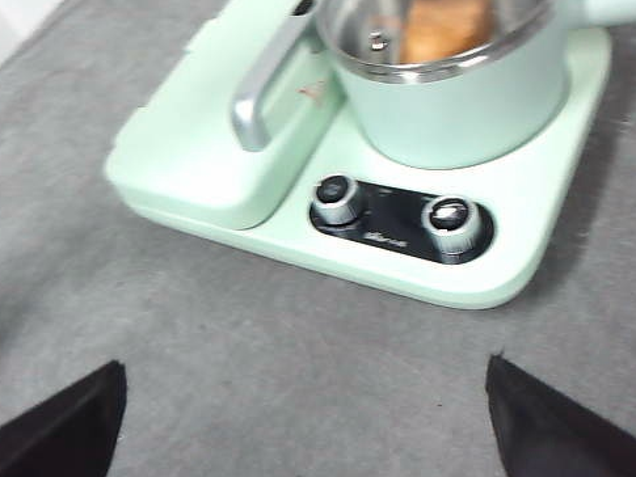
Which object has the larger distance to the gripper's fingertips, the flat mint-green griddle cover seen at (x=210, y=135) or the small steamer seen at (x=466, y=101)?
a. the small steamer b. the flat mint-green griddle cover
b
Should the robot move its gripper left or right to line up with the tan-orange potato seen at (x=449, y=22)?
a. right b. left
a
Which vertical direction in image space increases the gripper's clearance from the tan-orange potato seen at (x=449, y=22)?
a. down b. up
a
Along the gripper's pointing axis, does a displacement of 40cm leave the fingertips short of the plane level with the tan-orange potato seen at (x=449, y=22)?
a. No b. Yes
a
